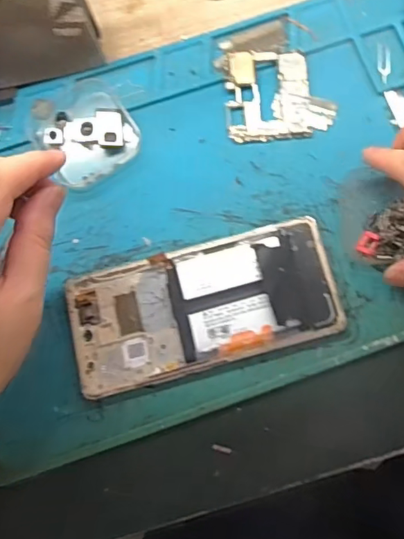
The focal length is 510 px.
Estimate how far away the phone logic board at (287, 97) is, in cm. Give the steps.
Opposite edges: (225, 107), (336, 107)
Actual span ≈ 7.8 cm
Apparent span = 336 − 225 = 111 px
Distance from the camera = focal length × actual span ÷ apparent span = 510 × 7.8 ÷ 111 = 35.8 cm
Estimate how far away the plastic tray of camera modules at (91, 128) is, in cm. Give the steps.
Opposite edges: (59, 91), (111, 175)
Actual span ≈ 6.7 cm
Apparent span = √((111 − 59)² + (175 − 91)²) = 99 px
Distance from the camera = focal length × actual span ÷ apparent span = 510 × 6.7 ÷ 99 = 34.5 cm
